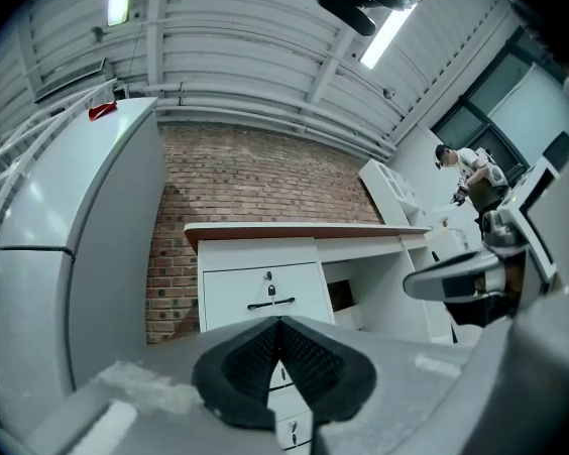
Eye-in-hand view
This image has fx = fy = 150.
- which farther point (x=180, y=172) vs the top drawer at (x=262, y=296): point (x=180, y=172)
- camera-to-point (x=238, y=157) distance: 132.3cm
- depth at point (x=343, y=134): 195.8cm
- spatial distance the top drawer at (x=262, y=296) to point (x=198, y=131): 178.9cm
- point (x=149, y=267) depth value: 65.5cm
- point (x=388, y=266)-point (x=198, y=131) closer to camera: point (x=388, y=266)
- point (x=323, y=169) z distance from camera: 170.5cm
